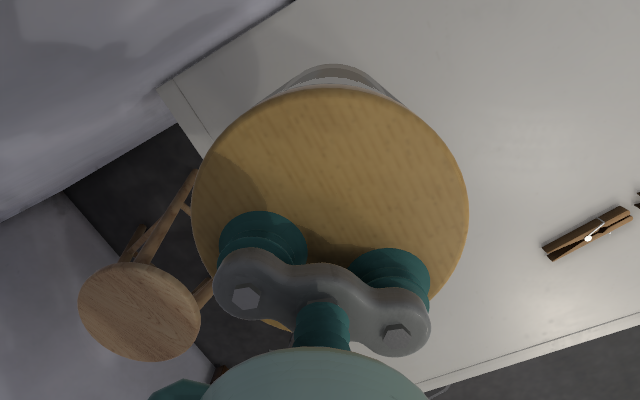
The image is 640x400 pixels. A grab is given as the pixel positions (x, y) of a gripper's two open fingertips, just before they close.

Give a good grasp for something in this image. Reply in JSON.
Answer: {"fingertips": [[575, 218], [592, 247]]}

